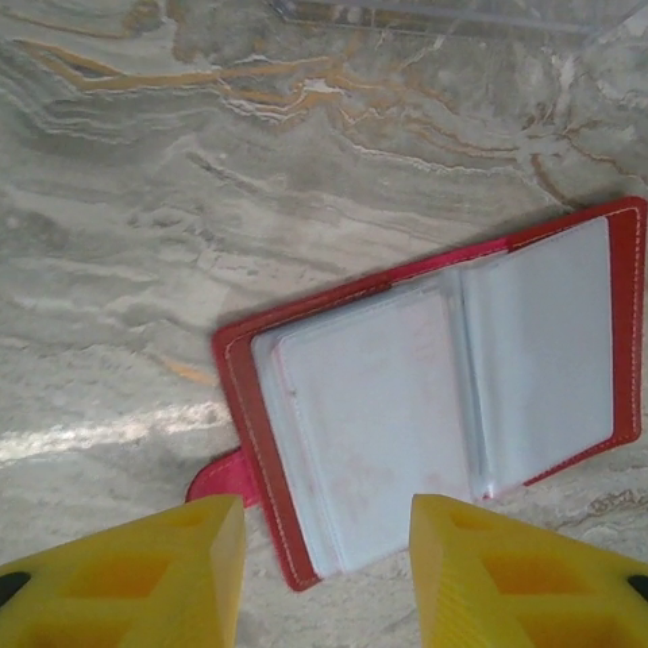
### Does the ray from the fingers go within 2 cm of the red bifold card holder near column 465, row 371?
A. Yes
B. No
B

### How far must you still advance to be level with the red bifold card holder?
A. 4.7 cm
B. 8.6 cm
B

